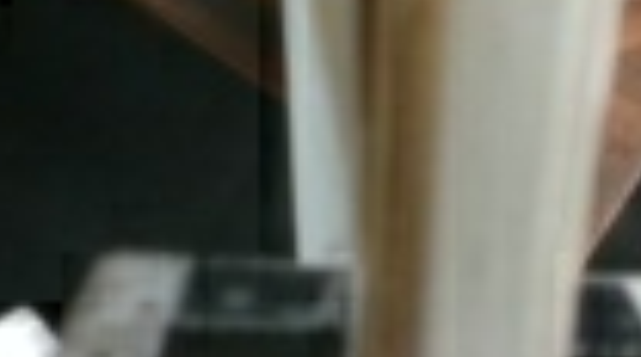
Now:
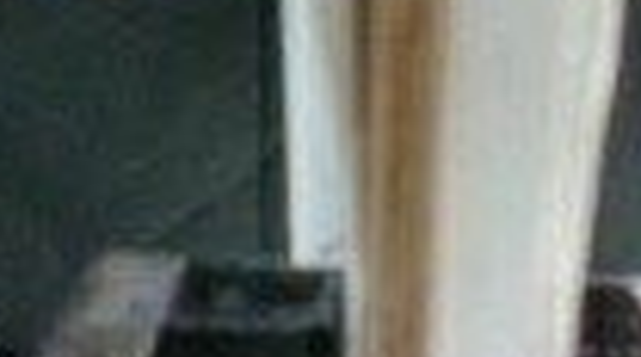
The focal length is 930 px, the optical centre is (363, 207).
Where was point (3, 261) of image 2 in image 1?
out of view
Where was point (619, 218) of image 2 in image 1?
out of view
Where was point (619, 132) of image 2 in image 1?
out of view
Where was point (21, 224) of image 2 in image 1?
out of view
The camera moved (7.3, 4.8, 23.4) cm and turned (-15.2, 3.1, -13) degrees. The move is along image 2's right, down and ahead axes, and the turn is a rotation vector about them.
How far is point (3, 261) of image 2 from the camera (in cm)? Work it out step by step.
Match in image 1: out of view, so can't triangulate
Estimated depth ≈ 56.0 cm
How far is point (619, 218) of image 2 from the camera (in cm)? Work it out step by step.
Match in image 1: out of view, so can't triangulate
Estimated depth ≈ 49.8 cm
